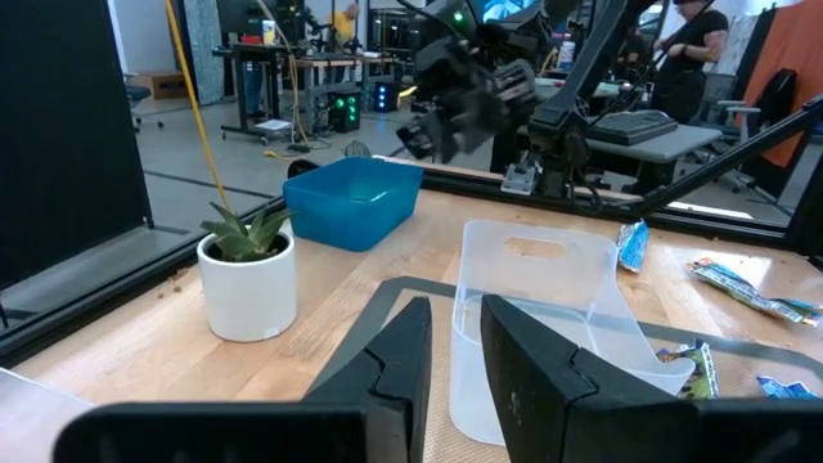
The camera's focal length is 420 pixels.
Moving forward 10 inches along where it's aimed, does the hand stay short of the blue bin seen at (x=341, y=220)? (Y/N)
Y

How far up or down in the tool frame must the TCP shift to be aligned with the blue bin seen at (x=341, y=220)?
4.0 inches down

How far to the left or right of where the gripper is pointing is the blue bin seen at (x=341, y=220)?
4.0 inches left

